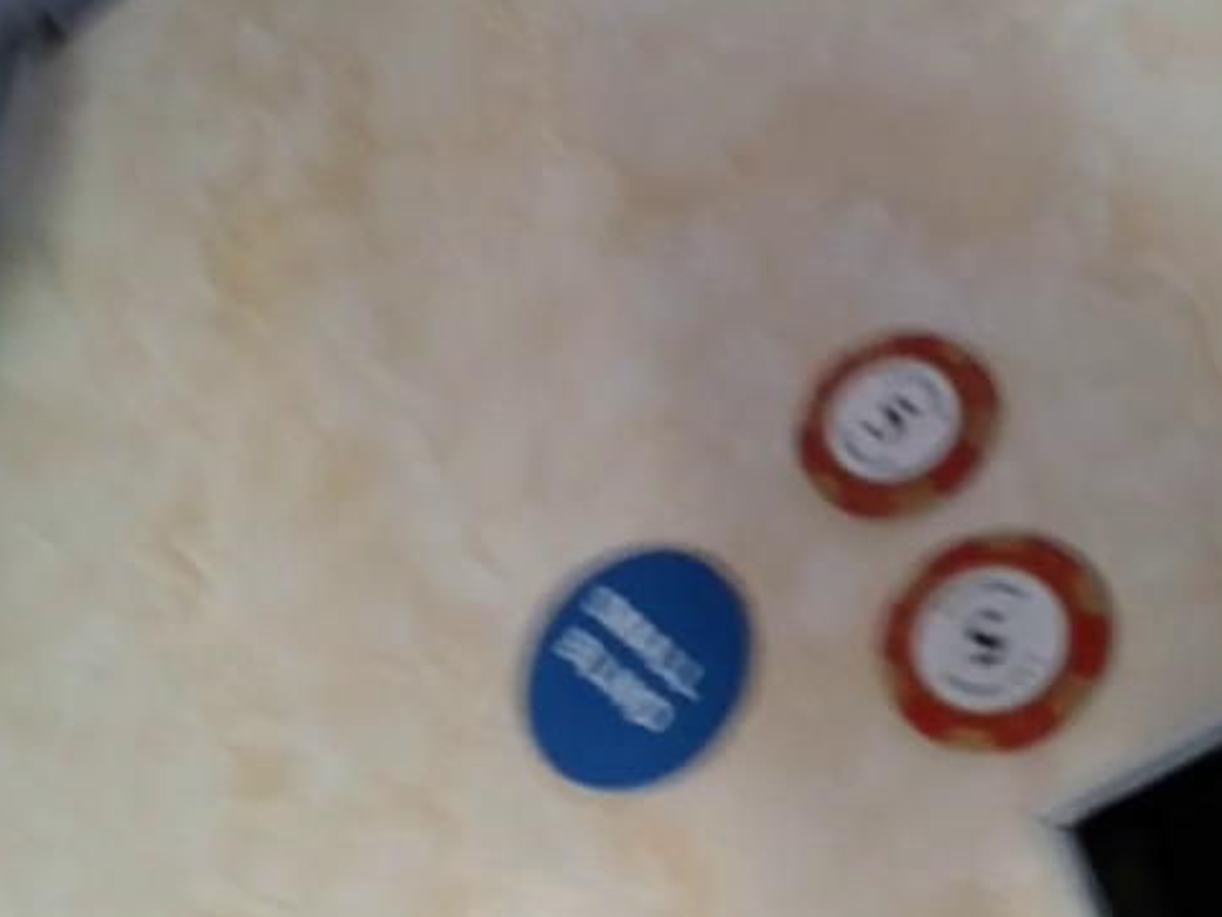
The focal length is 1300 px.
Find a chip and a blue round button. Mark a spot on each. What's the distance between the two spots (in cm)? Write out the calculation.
Chip: pixel (996, 648), depth ≈ 21.9 cm
Blue round button: pixel (640, 661), depth ≈ 24.6 cm
Gap in the image plane ≈ 6.3 cm
Depth gap = 24.6 - 21.9 = 2.7 cm
Straight-line distance = sqrt(gap in the image plane^2 + depth gap^2) = sqrt(6.3^2 + 2.7^2) = 6.9 cm
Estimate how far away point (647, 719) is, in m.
0.24
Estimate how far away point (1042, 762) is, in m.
0.21
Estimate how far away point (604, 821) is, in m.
0.24
